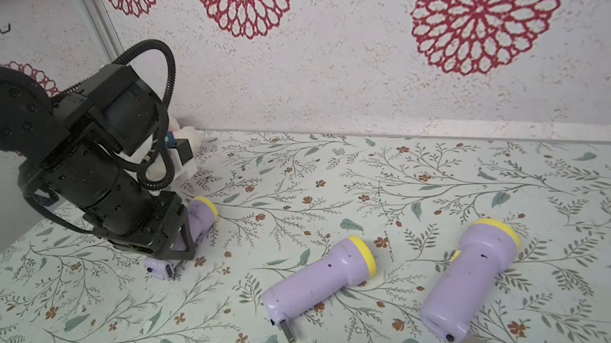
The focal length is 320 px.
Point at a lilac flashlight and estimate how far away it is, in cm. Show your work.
Location: (345, 267)
Opposite edges: (272, 322), (365, 245)
Size in pixels = sqrt((365 - 272)**2 + (322 - 245)**2) = 121 px
Physical size ~ 12.1 cm
Depth = focal length * physical size / size in pixels = 320 * 12.1 / 121 = 32.0 cm
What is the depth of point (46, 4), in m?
0.647
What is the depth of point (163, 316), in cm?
37.8
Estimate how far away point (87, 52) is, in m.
0.737
